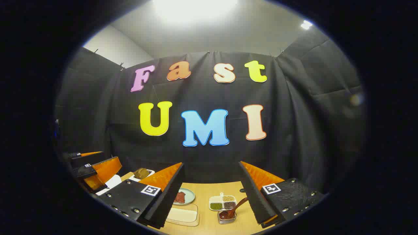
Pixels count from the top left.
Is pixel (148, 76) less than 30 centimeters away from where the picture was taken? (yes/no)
no
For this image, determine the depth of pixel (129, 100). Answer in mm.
716
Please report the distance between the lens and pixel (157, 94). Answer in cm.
80.1
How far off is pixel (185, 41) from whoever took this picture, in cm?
125.7
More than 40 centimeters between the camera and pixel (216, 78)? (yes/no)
yes
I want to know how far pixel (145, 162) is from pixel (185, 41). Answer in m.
2.007
